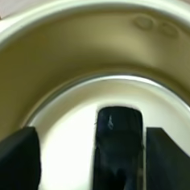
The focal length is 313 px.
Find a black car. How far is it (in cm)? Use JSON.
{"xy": [117, 173], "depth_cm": 11.1}
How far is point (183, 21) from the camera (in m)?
0.14
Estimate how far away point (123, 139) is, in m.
0.12
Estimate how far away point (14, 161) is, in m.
0.09
